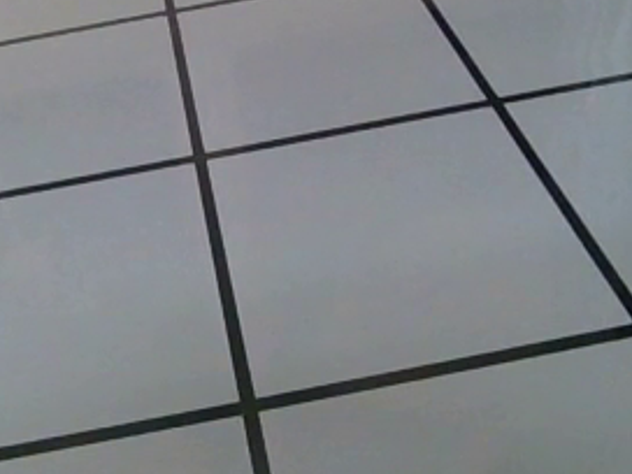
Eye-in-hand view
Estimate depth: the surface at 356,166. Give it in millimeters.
The camera is 292 millimeters from the surface at 356,166.
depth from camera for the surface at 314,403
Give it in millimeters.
Its depth is about 229 millimeters.
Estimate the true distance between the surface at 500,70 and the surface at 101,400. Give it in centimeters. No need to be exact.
Straight line: 18 centimeters.
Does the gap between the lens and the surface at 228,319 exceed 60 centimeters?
No.
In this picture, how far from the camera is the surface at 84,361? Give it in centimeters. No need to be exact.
Somewhere near 24 centimeters.
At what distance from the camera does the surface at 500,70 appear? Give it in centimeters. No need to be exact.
Roughly 32 centimeters from the viewpoint.
